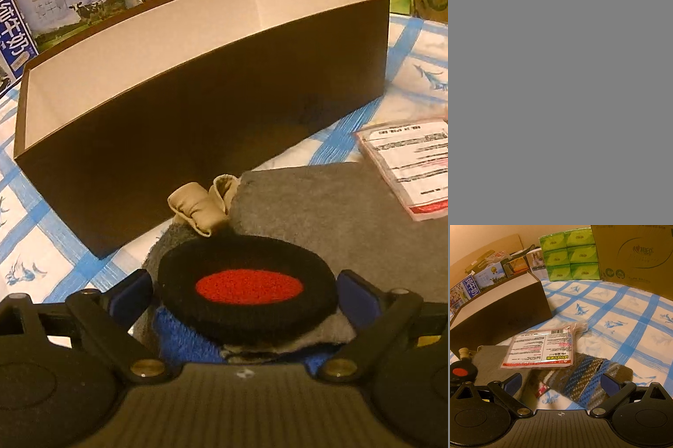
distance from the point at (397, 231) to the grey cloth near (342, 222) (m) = 0.034
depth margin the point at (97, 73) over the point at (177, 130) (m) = 0.153
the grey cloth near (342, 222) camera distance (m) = 0.183
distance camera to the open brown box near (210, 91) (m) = 0.210
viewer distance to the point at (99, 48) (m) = 0.350
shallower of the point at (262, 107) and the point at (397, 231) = point at (397, 231)
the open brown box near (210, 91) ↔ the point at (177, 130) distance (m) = 0.035
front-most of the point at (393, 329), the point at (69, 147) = point at (393, 329)
